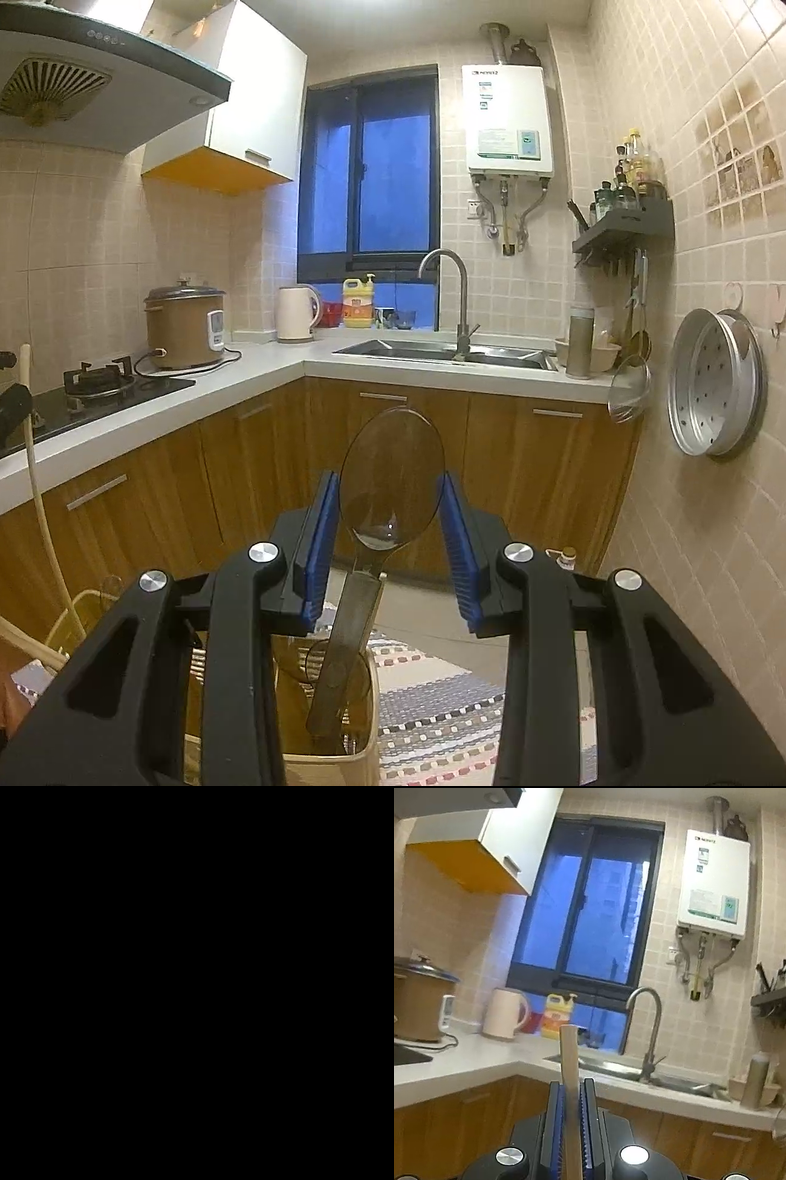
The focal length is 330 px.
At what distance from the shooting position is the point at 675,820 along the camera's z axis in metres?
1.72

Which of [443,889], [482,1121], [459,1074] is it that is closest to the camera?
[459,1074]

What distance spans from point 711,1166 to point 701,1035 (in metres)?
0.71

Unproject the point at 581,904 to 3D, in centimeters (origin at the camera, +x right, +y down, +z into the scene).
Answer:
(-4.4, -44.8, 183.0)

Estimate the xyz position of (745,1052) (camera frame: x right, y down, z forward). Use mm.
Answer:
(708, 300, 1369)

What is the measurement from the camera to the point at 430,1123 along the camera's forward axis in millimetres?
634

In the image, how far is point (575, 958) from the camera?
70.46 inches

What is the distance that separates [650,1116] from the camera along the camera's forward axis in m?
0.98

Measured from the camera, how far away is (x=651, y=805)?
1765 mm

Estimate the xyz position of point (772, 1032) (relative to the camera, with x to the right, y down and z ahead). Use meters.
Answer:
(0.813, 0.202, 1.309)

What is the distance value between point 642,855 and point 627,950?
57.2cm

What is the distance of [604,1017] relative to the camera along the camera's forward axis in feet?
5.54

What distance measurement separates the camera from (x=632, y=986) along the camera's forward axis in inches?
66.04

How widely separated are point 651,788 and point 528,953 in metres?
1.21

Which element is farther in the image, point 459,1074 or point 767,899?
point 767,899

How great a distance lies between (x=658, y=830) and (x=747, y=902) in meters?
0.67

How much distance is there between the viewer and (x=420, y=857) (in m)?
1.16

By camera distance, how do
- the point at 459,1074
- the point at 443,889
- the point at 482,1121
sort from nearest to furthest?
the point at 459,1074 < the point at 482,1121 < the point at 443,889

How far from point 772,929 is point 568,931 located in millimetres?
1071

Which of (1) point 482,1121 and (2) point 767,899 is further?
(2) point 767,899

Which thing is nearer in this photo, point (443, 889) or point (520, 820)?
point (520, 820)

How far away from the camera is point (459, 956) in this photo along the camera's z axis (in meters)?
1.53

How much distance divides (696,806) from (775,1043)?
54.67 inches
